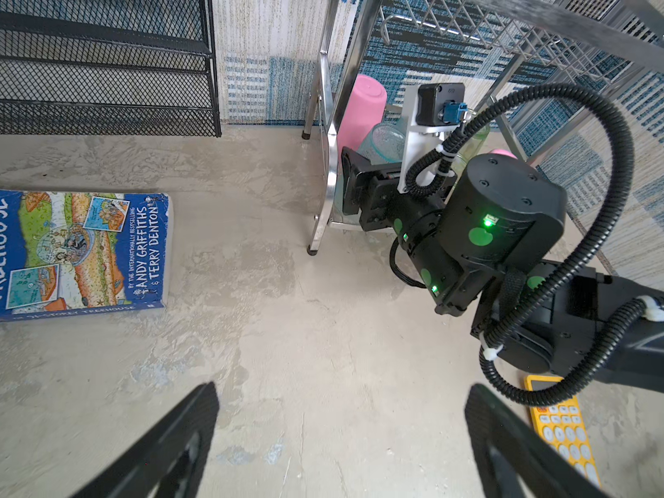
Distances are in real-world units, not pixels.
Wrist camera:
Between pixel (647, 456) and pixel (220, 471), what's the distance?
61.5 centimeters.
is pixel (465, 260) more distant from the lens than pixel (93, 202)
No.
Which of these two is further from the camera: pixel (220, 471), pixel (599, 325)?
Pixel (220, 471).
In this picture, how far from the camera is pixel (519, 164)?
19.3 centimeters.
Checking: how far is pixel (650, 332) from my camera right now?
17.2 centimeters.
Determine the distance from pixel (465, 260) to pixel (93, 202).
40.7 centimeters.
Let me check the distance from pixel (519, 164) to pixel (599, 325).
11.5 centimeters.
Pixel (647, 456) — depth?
42.1 centimeters.
